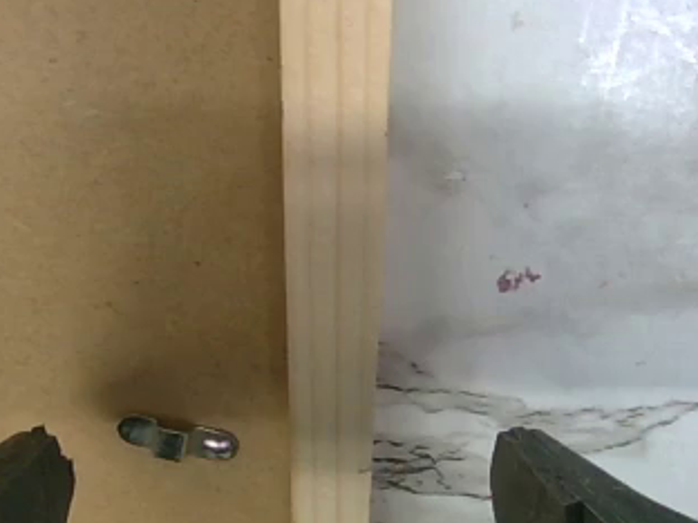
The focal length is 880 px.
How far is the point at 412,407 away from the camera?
6.72 inches

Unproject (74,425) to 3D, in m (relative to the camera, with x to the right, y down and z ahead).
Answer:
(-0.052, 0.031, 0.164)

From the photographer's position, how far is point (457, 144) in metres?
0.14

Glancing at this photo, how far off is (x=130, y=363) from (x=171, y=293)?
0.67 inches

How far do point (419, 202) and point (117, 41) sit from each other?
0.06m

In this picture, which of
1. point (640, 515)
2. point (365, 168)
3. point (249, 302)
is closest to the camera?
point (640, 515)

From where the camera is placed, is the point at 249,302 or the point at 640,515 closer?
the point at 640,515

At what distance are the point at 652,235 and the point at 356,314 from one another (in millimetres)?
53

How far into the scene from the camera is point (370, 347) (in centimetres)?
14.2

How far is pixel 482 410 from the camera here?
170mm

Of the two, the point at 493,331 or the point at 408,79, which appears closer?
the point at 408,79

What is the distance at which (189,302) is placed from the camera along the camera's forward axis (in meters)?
0.15

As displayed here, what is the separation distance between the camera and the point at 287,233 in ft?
0.44

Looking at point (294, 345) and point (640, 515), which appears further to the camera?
point (294, 345)

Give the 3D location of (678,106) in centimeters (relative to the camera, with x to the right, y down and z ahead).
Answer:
(5.1, -2.4, 14.1)

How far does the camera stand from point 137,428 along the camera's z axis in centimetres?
16.1

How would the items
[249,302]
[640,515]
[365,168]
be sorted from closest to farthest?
[640,515] → [365,168] → [249,302]

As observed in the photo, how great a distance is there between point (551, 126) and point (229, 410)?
2.95 inches

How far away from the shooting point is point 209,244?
0.14 metres

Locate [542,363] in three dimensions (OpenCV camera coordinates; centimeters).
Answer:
(3.6, 1.9, 16.5)

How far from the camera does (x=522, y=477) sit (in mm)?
133

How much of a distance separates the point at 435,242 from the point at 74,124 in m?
0.06
